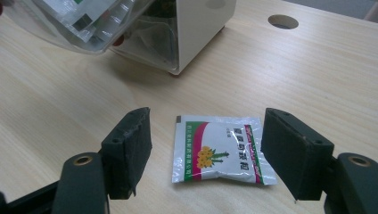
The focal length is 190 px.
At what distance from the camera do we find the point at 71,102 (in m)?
0.213

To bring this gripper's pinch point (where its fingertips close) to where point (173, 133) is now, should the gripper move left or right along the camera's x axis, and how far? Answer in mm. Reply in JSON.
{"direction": "left", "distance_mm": 24}

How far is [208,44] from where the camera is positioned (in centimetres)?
27.8

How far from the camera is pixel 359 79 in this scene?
236 millimetres

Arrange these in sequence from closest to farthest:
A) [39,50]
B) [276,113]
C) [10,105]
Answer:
1. [276,113]
2. [10,105]
3. [39,50]

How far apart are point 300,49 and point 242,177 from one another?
21.7 cm

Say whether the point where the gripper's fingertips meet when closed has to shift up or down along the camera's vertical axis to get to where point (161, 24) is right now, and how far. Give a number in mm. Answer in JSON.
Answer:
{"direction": "up", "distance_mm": 81}

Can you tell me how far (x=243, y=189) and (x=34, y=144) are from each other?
7.62 inches

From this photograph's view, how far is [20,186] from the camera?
157 millimetres

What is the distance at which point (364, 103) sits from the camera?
0.693 feet

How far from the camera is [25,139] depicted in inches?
7.25

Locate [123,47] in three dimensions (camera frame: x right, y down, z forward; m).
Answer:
(-0.072, -0.065, 0.212)

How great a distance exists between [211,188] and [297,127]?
0.101 metres

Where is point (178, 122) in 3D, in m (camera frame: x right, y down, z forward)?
(-0.011, 0.016, 0.191)

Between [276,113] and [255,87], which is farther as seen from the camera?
[255,87]

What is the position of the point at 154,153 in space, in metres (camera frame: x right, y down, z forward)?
(-0.031, 0.042, 0.175)

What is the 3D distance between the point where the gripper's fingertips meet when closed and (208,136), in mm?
68

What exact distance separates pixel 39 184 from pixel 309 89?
0.284m

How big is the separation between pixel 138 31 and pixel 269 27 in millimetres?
221

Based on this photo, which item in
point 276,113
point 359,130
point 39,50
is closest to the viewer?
point 276,113

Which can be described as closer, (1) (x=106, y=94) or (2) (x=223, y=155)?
(2) (x=223, y=155)

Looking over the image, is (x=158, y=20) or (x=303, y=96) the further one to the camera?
(x=303, y=96)

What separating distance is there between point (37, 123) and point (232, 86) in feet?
0.695

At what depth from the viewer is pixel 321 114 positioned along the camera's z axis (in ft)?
0.662

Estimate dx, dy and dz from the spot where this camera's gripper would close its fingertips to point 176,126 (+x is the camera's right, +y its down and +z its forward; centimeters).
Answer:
(-2.0, 1.2, 7.6)

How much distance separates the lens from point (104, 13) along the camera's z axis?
114mm

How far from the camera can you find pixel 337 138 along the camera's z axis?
0.184m
